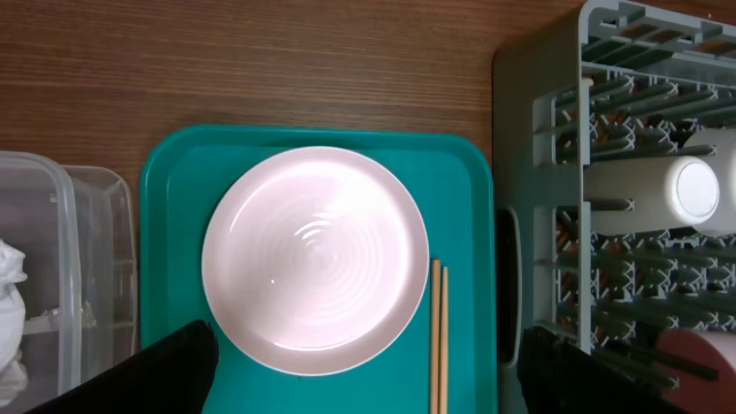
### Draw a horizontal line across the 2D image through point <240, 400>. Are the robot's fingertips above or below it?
Above

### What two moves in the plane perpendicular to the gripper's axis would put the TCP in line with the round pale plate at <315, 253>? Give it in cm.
Left by 4.5 cm; down by 10.3 cm

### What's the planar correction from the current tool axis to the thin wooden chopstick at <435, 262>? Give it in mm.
Right by 62 mm; down by 128 mm

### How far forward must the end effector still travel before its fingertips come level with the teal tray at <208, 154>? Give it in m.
About 0.216 m

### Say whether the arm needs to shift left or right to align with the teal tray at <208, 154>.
Left

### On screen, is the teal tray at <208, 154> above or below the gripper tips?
Above

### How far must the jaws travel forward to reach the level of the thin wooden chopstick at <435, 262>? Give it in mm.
About 221 mm

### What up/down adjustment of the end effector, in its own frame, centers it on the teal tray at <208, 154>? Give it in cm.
Down by 2.1 cm

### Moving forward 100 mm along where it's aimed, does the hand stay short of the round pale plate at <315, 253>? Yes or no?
Yes

